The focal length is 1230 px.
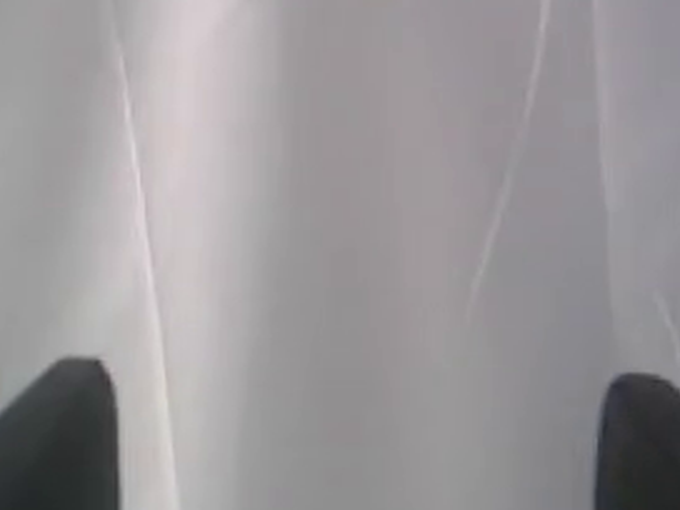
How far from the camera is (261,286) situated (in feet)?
2.066

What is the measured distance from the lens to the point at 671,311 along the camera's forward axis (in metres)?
0.588

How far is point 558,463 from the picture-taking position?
24.96 inches

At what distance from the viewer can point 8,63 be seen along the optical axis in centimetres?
61.1

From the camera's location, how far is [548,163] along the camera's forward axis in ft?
1.867

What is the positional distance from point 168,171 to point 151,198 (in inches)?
0.75

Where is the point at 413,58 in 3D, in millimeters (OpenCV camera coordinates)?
(34, -90, 562)

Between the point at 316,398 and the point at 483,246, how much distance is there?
12.5 centimetres

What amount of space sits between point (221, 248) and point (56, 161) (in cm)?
9.6

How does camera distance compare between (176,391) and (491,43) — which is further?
(176,391)

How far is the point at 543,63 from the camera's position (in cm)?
55.0

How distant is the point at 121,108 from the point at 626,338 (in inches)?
10.65

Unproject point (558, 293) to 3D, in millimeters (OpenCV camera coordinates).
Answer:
(105, 18, 595)

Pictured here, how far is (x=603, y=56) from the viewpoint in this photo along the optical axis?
54.3 centimetres

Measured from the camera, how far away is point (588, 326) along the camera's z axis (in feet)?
1.967

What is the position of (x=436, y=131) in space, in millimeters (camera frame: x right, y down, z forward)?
(45, -58, 574)

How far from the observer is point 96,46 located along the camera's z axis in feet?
1.957

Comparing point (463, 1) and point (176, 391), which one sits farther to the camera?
point (176, 391)

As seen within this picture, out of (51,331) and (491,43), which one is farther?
(51,331)

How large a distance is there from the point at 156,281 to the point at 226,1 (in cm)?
15.8

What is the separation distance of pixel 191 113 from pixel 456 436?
211mm
